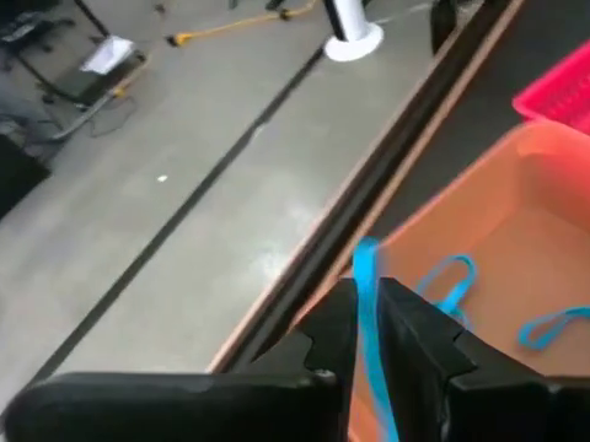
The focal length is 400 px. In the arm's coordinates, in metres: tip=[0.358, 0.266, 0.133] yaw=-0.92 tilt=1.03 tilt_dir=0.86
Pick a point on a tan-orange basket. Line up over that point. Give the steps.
Tan-orange basket: pixel (575, 233)
Going straight down, the gripper lands at: (436, 406)
Error right in the picture ≈ 0.099 m
Error up in the picture ≈ 0.090 m
Picture right, in the arm's axes = (cos(yaw), sin(yaw)) = (cos(-0.92), sin(-0.92)) = (0.606, -0.796)
Picture up, in the arm's axes = (-sin(yaw), cos(yaw)) = (0.796, 0.606)
Move = error right * picture right + error up * picture up = 0.099 * (0.606, -0.796) + 0.090 * (0.796, 0.606) = (0.132, -0.024) m
Target = tip + move = (0.358, 0.266) + (0.132, -0.024) = (0.490, 0.242) m
Distance to move = sqrt(0.132^2 + (-0.024)^2) = 0.134 m
Lined up before the move (within 0.02 m)? 0.134 >= 0.02, so no
